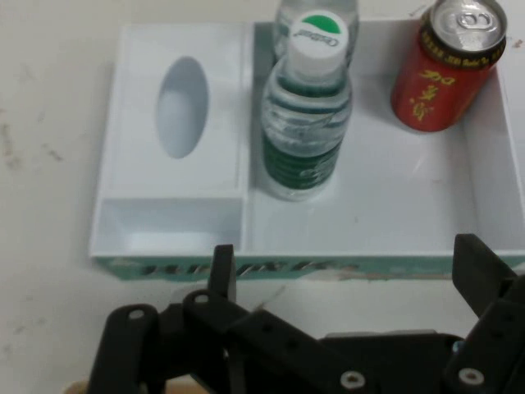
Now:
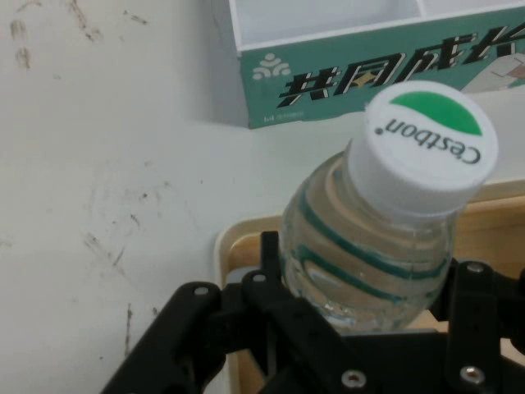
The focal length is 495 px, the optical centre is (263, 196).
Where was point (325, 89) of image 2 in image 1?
[176, 271]
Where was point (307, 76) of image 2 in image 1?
[157, 266]
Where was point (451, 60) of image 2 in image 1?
[278, 268]
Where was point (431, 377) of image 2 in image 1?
on the gripper
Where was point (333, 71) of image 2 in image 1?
[179, 266]
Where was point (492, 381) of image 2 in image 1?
on the gripper
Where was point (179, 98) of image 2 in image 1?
[68, 240]
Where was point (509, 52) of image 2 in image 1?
[327, 268]
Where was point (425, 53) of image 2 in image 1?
[253, 265]
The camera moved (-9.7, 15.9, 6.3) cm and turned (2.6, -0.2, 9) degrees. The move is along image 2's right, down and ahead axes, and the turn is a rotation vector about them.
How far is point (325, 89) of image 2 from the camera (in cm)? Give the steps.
In image 1: (176, 271)
Lens distortion: small
With the camera's turn undone = (176, 271) rotated by (-2.6, 0.2, -9) degrees = (192, 307)
Shift in y = 307 − 89 = 218 px
Pixels from centre = 307 − 196 = 111 px
Depth = (focal length × move down − pixels from centre × move ahead) / shift = (495 × 15.9 − 111 × 6.3) / 218 = (7870.5 − 699.3) / 218 = 7171.2 / 218 = 32.9 cm
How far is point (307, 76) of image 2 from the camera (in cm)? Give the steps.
In image 1: (157, 266)
Lens distortion: small
With the camera's turn undone = (157, 266) rotated by (-2.6, 0.2, -9) degrees = (172, 305)
Shift in y = 305 − 76 = 229 px
Pixels from centre = 305 − 196 = 109 px
Depth = (focal length × move down − pixels from centre × move ahead) / shift = (495 × 15.9 − 109 × 6.3) / 229 = (7870.5 − 686.7) / 229 = 7183.8 / 229 = 31.4 cm
